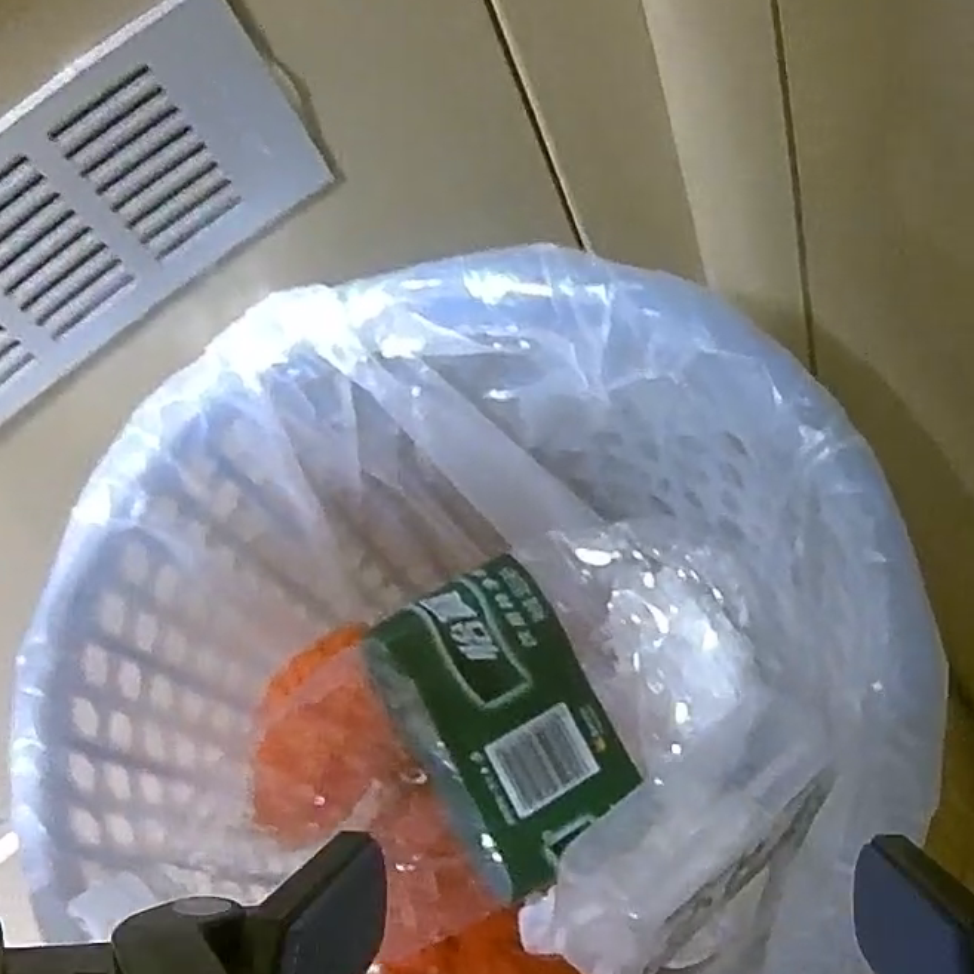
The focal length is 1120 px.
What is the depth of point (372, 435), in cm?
32.4
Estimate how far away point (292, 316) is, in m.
0.303
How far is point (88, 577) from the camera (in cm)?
29.8
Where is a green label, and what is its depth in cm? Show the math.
Location: (506, 722)
Edges: (432, 593), (572, 841)
Size in pixels = √((572 − 432)² + (841 − 593)²) = 285 px
Actual size ≈ 8.1 cm
Distance from the camera = focal length × actual size / size in pixels = 1120 × 8.1 / 285 = 31.8 cm
